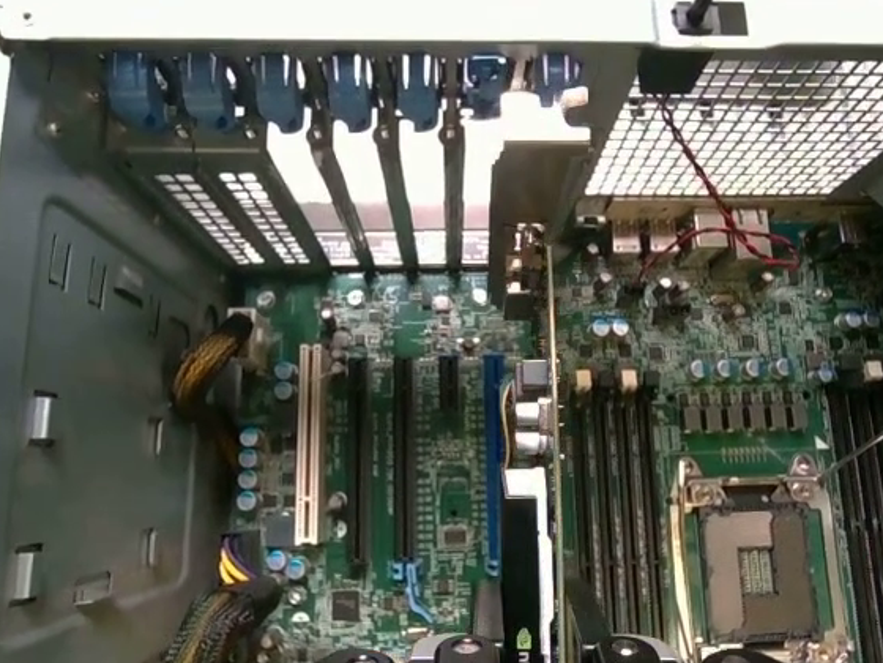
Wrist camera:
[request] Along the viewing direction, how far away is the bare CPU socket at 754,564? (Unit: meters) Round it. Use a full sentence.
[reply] The bare CPU socket at 754,564 sits 0.28 m from the camera.
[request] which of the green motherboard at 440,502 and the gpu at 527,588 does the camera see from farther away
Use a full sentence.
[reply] As for the green motherboard at 440,502 and the gpu at 527,588, the farther away is the green motherboard.
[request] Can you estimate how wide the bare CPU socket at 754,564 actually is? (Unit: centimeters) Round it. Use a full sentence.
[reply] The width across the bare CPU socket at 754,564 works out to 5 cm.
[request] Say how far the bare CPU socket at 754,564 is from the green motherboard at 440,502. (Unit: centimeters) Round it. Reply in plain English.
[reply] Straight-line distance, the bare CPU socket at 754,564 to the green motherboard at 440,502: 14 cm.
